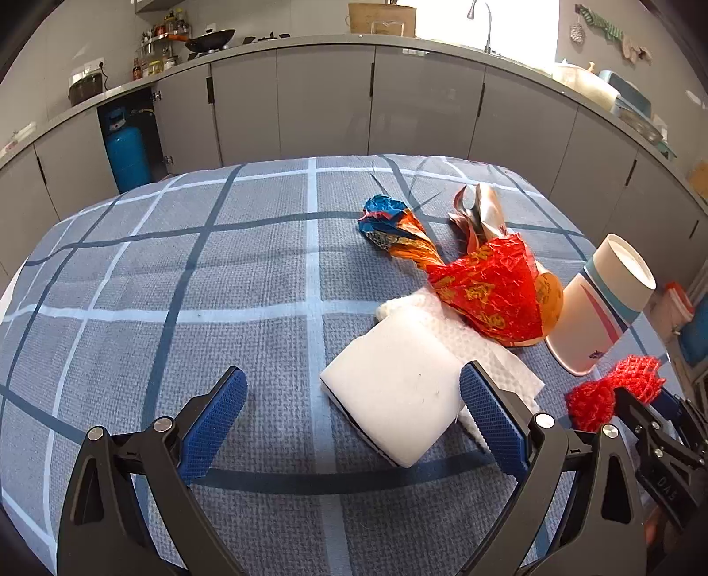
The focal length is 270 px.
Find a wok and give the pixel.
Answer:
(212, 40)

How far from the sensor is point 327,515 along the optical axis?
9.2 centimetres

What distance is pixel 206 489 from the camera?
93 mm

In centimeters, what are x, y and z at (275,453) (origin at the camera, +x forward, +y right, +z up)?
(11.1, -3.6, -7.8)

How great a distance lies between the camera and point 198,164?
4.249 feet

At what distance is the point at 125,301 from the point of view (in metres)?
0.17

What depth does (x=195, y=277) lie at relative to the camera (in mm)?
190

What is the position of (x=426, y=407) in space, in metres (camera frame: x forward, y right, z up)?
(0.100, 0.030, -0.047)

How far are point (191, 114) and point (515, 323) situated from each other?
64.57 inches

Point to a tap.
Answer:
(487, 47)

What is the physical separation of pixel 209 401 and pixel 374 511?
0.09m

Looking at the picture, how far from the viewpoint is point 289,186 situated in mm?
283

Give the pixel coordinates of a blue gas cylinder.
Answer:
(126, 151)

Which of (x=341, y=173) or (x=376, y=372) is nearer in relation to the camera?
(x=376, y=372)

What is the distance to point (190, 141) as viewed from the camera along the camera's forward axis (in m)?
1.19

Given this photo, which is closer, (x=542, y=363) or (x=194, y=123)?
(x=542, y=363)

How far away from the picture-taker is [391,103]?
890mm

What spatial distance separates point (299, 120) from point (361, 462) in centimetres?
126.1

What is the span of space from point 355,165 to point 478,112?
87.0 centimetres

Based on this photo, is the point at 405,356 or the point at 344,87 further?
the point at 344,87
